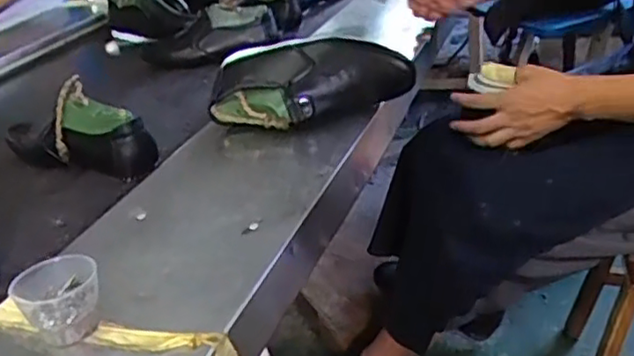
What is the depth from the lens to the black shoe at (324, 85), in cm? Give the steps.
Edge pixels: (208, 107), (414, 67)
True size parallel to the image plane ≈ 26.1 cm
Size in pixels = √((414 − 208)² + (107 − 67)²) = 210 px
Focal length ≈ 640 px
Distance = focal length × true size ÷ size in pixels = 640 × 26.1 ÷ 210 = 79.5 cm
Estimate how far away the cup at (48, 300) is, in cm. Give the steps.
Edge pixels: (56, 256), (56, 346)
True size parallel to the image plane ≈ 7.1 cm
Size in pixels = 346 − 256 = 90 px
Distance = focal length × true size ÷ size in pixels = 640 × 7.1 ÷ 90 = 50.5 cm
